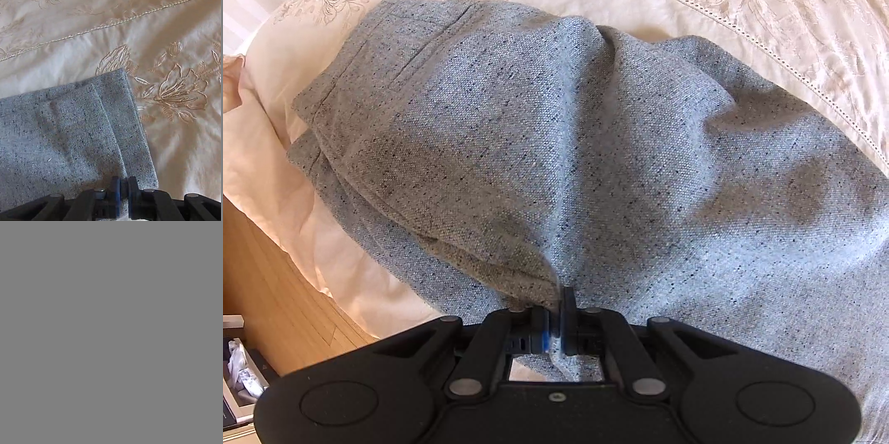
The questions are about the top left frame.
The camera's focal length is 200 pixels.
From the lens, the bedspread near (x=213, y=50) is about 20.6 centimetres away.
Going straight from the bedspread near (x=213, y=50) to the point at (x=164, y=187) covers 16.3 centimetres.
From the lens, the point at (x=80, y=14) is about 31.0 centimetres away.
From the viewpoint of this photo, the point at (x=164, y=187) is 17.7 centimetres away.
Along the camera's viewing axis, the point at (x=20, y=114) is 21.4 centimetres out.
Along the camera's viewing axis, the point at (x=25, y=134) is 19.3 centimetres out.
